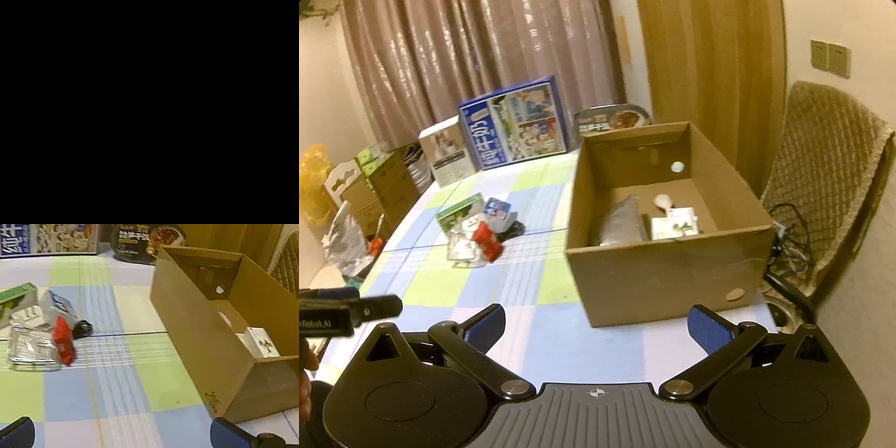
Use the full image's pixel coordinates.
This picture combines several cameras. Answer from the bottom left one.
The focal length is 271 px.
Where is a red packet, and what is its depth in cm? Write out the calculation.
Location: (63, 341)
Edge pixels: (59, 316), (66, 366)
Size in the image = √((66 - 59)² + (366 - 316)²) = 50 px
True size ≈ 7.7 cm
Depth = focal length · true size / size in the image = 271 · 7.7 / 50 = 41.7 cm
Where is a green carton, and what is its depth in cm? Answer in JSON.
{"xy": [5, 307], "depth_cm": 43.7}
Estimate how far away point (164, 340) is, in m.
0.49
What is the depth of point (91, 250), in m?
0.71
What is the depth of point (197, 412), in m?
0.37
